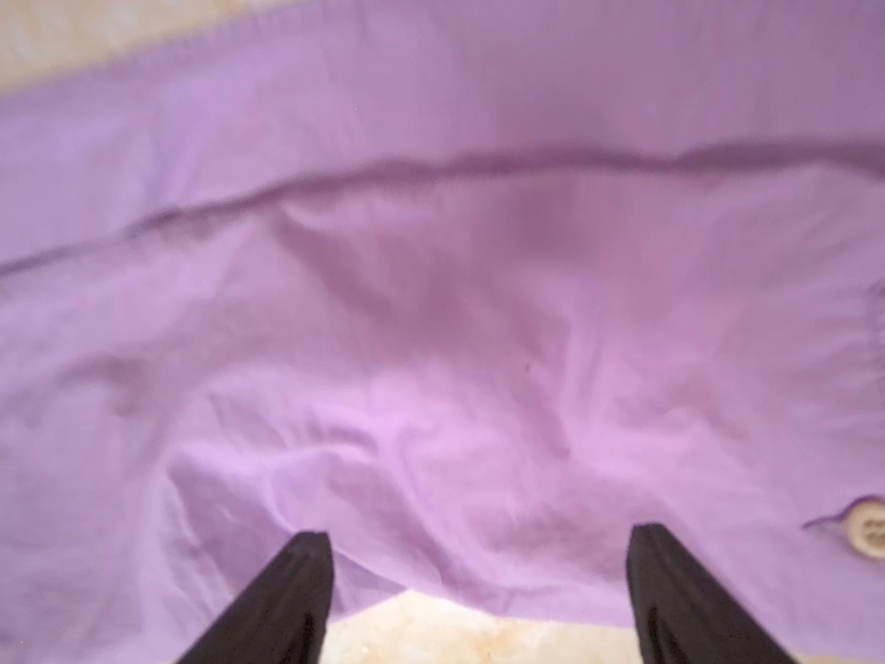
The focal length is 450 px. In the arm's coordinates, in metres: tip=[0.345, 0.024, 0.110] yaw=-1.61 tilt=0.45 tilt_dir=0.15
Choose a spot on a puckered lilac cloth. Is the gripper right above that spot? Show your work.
Puckered lilac cloth: pixel (566, 238)
Spot straight below the gripper: (491, 447)
Error right in the picture ≈ 0.029 m
Error up in the picture ≈ 0.074 m
Picture right, in the arm's axes = (cos(yaw), sin(yaw)) = (cos(-1.61), sin(-1.61)) = (-0.039, -0.999)
Picture up, in the arm's axes = (-sin(yaw), cos(yaw)) = (0.999, -0.039)
Move = error right · picture right + error up · picture up = 0.029 · (-0.039, -0.999) + 0.074 · (0.999, -0.039) = (0.073, -0.032) m
Goal = tip + move = (0.345, 0.024) + (0.073, -0.032) = (0.418, -0.008) m
Length of the move = √(0.073² + (-0.032)²) = 0.080 m
Lined up (within 0.02 m)? 0.080 ≥ 0.02, so no
